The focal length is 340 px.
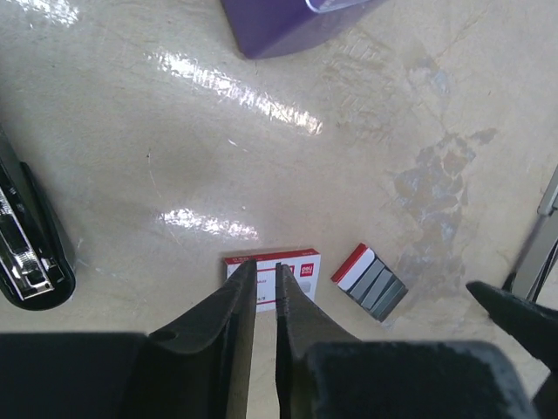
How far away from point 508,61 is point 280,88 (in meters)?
0.208

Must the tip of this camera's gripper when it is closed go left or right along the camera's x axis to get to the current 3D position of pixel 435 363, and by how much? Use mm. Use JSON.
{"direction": "right", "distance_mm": 22}

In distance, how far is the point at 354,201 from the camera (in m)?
0.253

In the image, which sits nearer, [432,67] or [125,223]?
[125,223]

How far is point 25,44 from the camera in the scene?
14.6 centimetres

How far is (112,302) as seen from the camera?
198 mm

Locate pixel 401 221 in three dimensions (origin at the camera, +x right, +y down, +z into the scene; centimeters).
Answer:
(9.7, 0.7, 28.1)

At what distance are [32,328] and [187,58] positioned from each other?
167 millimetres

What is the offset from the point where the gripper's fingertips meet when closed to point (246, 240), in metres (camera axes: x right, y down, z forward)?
(-0.017, -0.006, 0.076)

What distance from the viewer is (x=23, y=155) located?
0.158 metres

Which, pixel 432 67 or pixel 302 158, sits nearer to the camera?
pixel 302 158

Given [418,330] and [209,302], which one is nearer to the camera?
[209,302]

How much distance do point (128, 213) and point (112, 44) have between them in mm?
84

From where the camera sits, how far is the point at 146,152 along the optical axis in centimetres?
18.1

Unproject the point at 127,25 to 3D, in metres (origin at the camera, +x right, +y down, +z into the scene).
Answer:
(-0.074, -0.088, 0.159)

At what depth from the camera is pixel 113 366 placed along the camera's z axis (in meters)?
0.031

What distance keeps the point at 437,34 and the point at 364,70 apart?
0.219ft

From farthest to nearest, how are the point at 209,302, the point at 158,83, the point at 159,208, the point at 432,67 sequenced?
the point at 432,67 > the point at 159,208 > the point at 158,83 > the point at 209,302

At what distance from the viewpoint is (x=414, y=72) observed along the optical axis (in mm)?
240

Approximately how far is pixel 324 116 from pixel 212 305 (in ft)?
0.526

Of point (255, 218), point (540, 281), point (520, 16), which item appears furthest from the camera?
point (540, 281)

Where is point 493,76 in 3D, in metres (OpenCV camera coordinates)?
(0.171, -0.111, 0.275)

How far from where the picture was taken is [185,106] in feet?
0.596

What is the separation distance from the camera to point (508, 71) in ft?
0.920

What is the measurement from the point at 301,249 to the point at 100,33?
172 millimetres

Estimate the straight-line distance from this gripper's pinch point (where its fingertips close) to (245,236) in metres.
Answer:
0.077

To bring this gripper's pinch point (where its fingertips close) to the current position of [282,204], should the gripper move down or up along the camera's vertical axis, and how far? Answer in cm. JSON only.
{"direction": "up", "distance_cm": 2.9}
